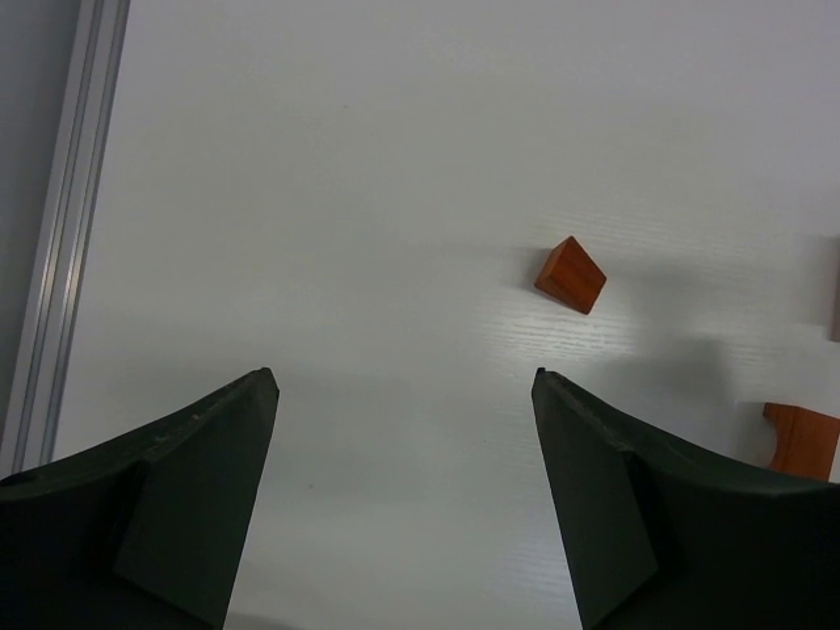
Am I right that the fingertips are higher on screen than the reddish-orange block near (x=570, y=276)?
no
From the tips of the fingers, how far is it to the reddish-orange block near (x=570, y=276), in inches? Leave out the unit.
7.9
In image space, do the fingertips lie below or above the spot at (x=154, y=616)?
above
